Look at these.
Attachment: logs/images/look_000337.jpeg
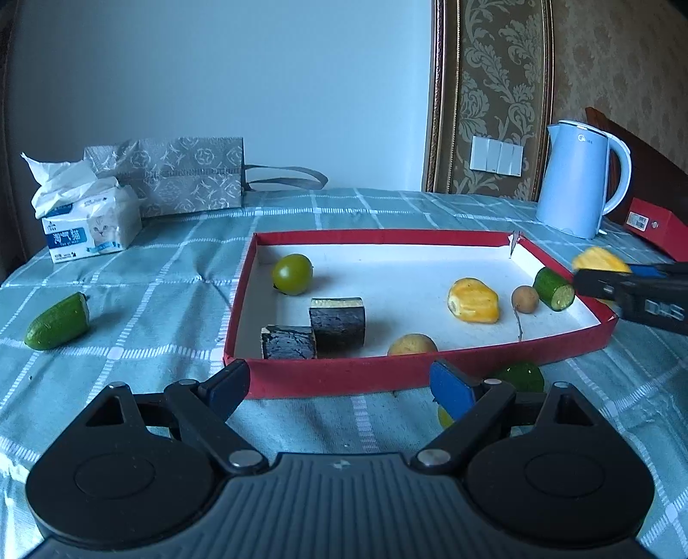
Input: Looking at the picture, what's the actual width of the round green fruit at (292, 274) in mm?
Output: 35
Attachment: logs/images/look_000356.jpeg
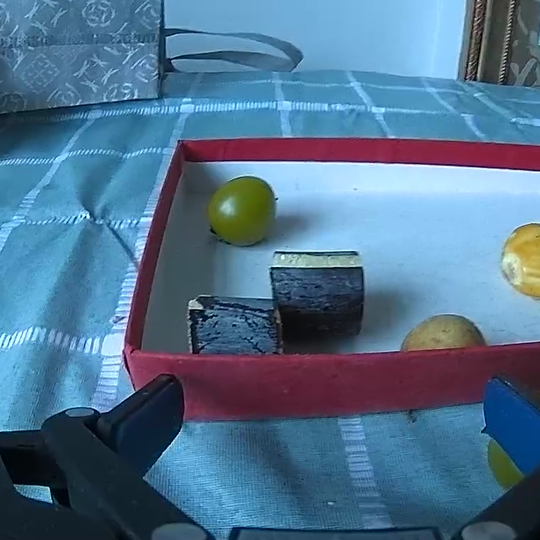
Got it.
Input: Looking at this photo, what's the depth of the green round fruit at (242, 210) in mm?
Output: 256
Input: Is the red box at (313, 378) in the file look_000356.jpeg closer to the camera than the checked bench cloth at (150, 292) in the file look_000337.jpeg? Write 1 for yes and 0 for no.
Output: 1
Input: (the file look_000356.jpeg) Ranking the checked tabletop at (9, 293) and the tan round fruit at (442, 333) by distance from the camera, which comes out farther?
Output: checked tabletop
